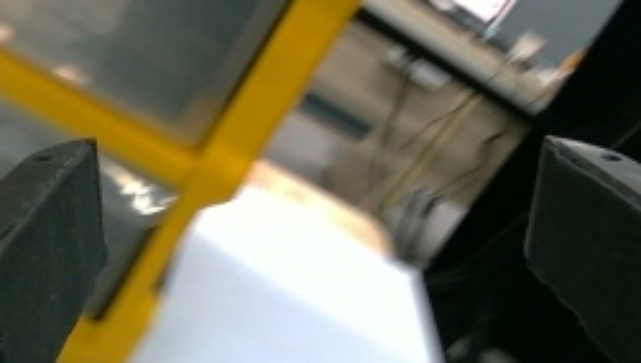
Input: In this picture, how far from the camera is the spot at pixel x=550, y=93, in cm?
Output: 142.6 centimetres.
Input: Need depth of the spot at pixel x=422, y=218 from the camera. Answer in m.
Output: 1.679 metres.
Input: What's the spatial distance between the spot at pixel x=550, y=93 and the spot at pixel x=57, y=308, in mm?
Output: 1496 millimetres.
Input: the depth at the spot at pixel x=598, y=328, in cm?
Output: 8.6 centimetres.
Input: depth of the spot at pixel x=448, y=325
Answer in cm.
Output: 139.3 centimetres.
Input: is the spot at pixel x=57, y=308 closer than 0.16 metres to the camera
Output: Yes.
